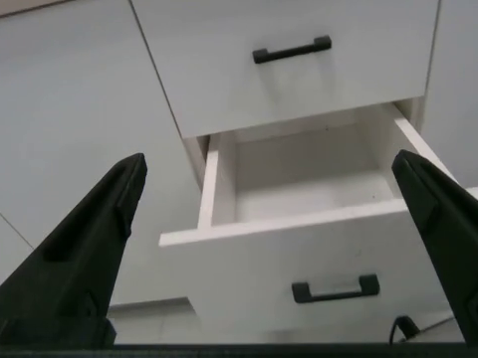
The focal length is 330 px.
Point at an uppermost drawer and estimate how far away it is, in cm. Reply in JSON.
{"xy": [231, 93], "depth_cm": 48.2}
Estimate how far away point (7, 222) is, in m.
0.646
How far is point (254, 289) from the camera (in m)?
0.396
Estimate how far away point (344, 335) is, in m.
0.756
